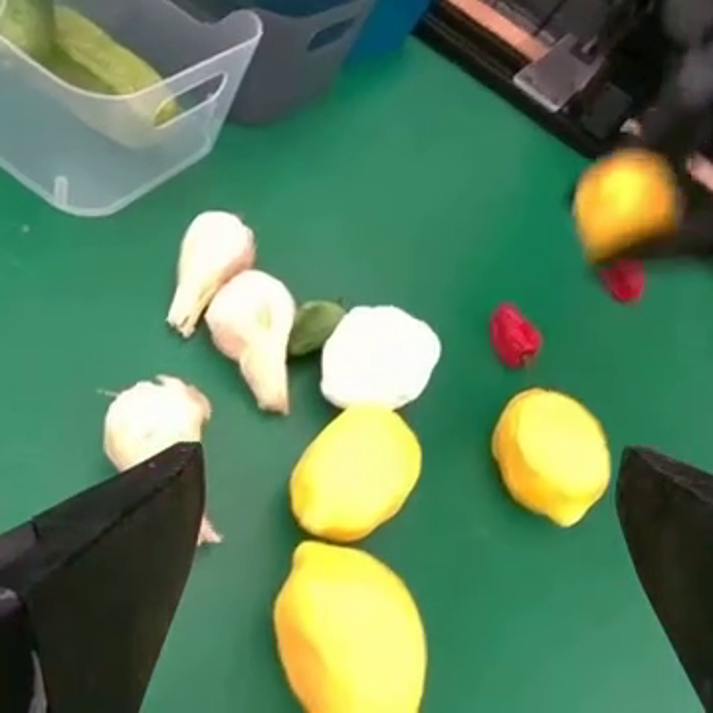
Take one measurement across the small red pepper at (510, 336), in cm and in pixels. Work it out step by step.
Real span ≈ 3.6 cm
Endpoints: (491, 317), (534, 359)
Span in pixels = √((534 − 491)² + (359 − 317)²) = 60 px
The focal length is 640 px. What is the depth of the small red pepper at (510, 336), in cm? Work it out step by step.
Depth = focal length × real span / span in pixels = 640 × 3.6 / 60 = 38.4 cm
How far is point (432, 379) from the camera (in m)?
0.36
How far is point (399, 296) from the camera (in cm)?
39.1
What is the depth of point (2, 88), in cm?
28.6
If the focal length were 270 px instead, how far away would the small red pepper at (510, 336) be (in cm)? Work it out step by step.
Depth = focal length × real span / span in pixels = 270 × 3.6 / 60 = 16.2 cm
